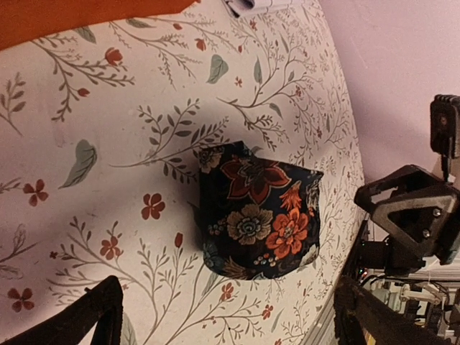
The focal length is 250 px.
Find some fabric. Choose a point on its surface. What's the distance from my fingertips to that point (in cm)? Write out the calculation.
Where the fingertips would meet: pixel (228, 293), depth ≈ 9.4 cm
Fabric: pixel (259, 210), depth ≈ 12.8 cm
Forward = object depth - fingertip depth = 12.8 - 9.4 = 3.4 cm
Right of the fingertips ≈ 1.7 cm
Down from the fingertips ≈ -3.0 cm
Straight-line distance = √(forward² + right² + down²) = √(3.4² + 1.7² + (-3.0)²) = 4.8 cm
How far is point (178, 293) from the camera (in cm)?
14.7
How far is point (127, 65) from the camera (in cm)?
13.3
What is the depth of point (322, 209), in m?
0.331
